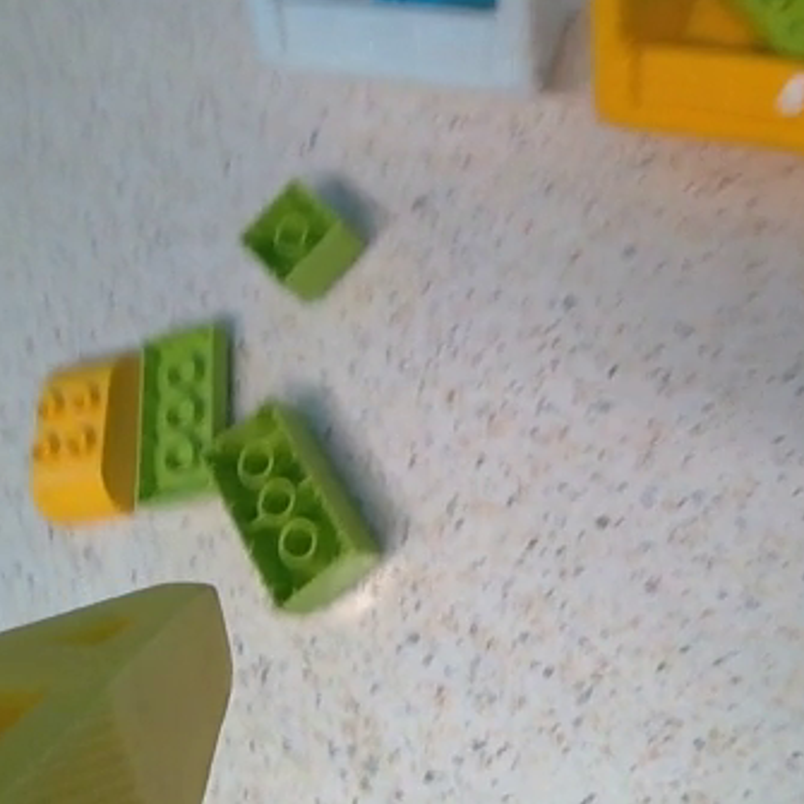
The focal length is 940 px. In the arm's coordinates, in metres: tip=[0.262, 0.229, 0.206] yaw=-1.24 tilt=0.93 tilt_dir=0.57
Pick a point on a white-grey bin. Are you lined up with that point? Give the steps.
White-grey bin: at (394, 30)
Spot straight below the gripper: (758, 684)
Offset right in the picture ≈ -0.101 m
Offset up in the picture ≈ 0.215 m
Picture right, in the arm's axes = (cos(yaw), sin(yaw)) = (cos(-1.24), sin(-1.24)) = (0.325, -0.946)
Picture up, in the arm's axes = (-sin(yaw), cos(yaw)) = (0.946, 0.325)
Move = offset right * picture right + offset up * picture up = -0.101 * (0.325, -0.946) + 0.215 * (0.946, 0.325) = (0.171, 0.165) m
Target = tip + move = (0.262, 0.229) + (0.171, 0.165) = (0.433, 0.394) m
Distance to move = sqrt(0.171^2 + 0.165^2) = 0.238 m
Lined up (within 0.02 m)? 0.238 >= 0.02, so no
